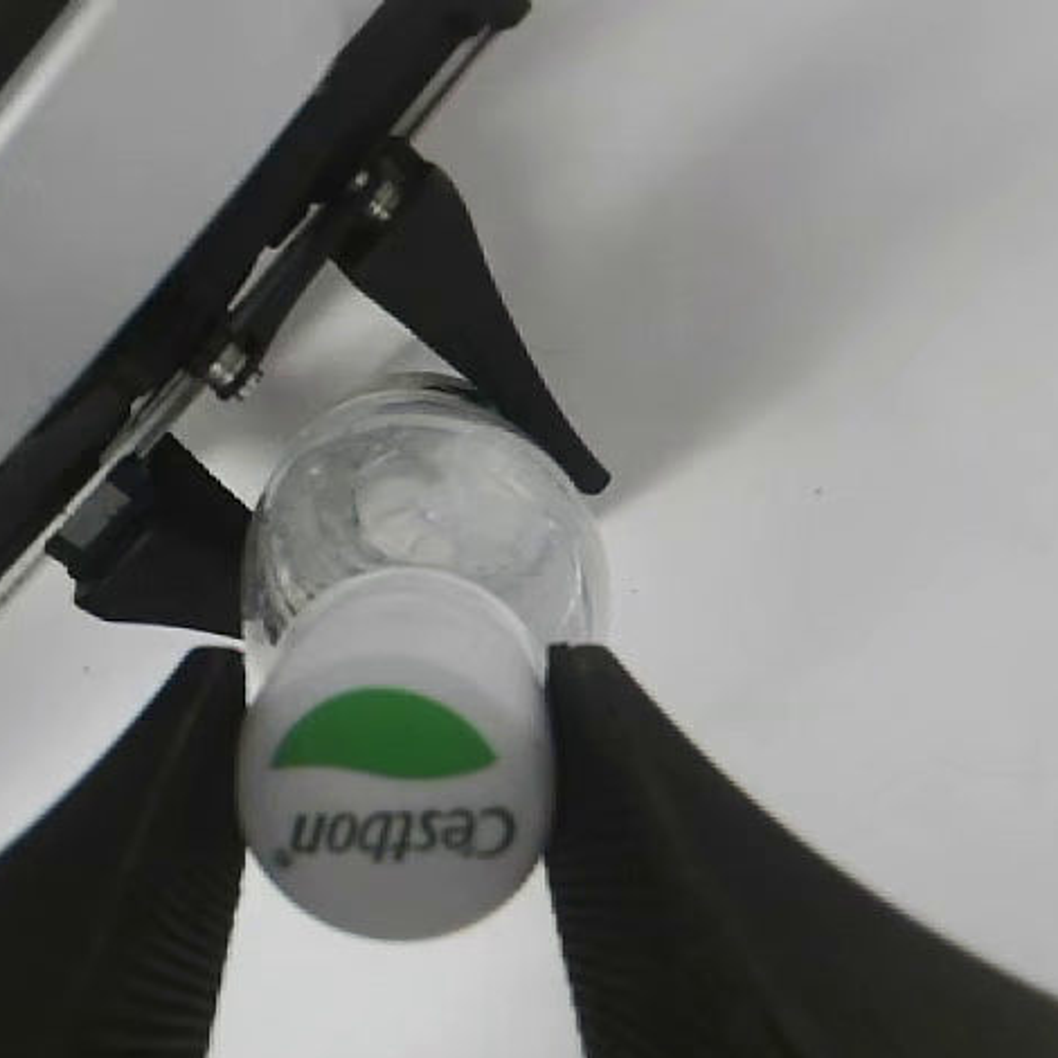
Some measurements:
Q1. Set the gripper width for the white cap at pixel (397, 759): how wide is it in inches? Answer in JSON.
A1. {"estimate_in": 1.2}

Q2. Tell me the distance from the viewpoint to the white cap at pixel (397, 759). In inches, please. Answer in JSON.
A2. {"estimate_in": 4.0}

